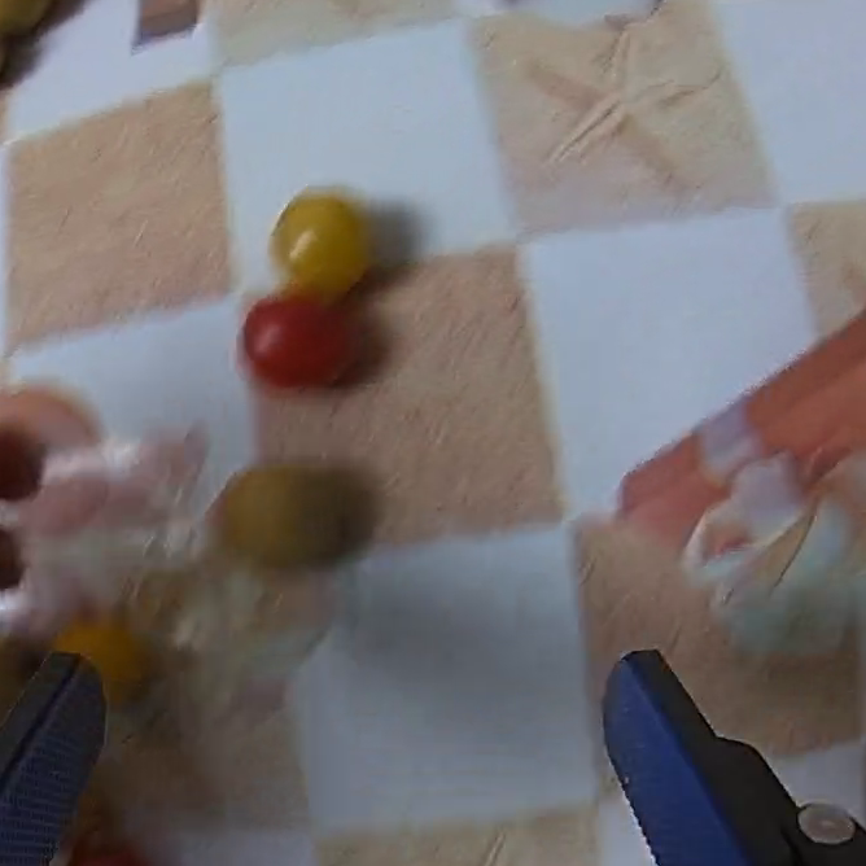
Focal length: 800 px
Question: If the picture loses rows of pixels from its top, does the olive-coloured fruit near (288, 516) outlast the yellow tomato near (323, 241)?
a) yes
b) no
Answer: a

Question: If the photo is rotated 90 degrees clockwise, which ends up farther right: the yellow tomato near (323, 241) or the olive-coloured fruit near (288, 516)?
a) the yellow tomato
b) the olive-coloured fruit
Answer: a

